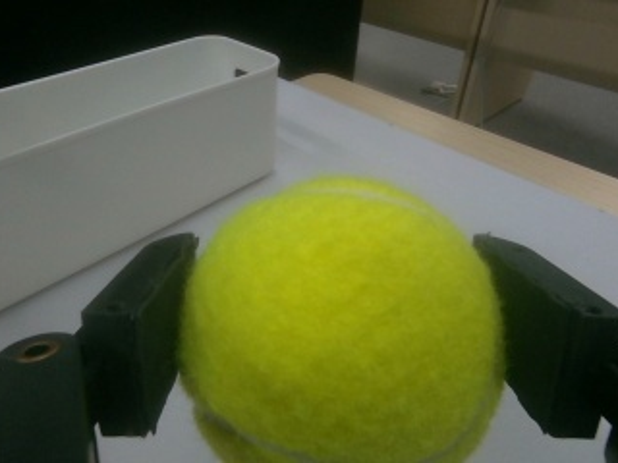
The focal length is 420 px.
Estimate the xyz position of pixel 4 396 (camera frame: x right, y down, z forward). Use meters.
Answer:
(-0.039, 0.021, 0.052)

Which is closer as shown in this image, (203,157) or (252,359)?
(252,359)

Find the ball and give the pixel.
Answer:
[340,319]

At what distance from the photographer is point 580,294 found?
73 mm

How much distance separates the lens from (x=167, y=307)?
0.253 ft

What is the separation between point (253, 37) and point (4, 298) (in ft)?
3.558

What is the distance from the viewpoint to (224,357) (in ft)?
0.241

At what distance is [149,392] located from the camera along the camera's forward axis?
6.9cm

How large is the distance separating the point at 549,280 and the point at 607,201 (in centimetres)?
36.4

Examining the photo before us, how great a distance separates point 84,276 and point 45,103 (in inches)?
4.92

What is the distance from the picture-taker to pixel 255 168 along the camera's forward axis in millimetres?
338

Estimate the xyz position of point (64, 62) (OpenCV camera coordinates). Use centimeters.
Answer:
(-56.1, -38.9, 93.9)

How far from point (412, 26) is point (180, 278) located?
1.856m

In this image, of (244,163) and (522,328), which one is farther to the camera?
(244,163)

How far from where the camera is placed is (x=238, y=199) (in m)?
0.334

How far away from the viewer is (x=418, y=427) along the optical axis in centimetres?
7.0

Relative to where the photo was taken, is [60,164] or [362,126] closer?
[60,164]

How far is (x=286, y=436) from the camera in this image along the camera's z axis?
0.231 feet
